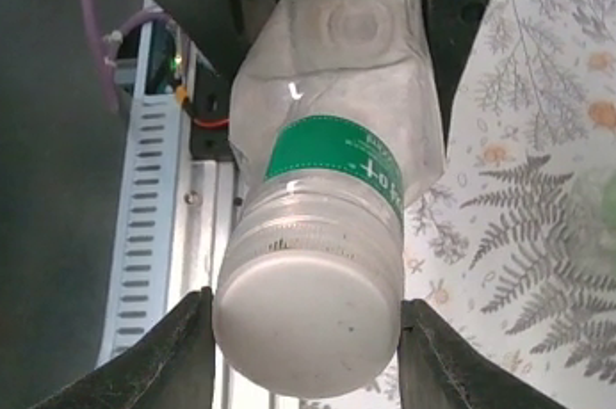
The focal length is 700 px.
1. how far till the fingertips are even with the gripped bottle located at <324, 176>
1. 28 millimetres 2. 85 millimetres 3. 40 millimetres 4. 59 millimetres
1. 28 millimetres
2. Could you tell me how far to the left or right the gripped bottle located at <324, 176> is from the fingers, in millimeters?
right 3 millimetres
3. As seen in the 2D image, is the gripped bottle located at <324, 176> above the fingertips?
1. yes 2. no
1. yes
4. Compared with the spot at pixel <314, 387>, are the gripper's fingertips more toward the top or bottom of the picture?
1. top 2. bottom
1. top
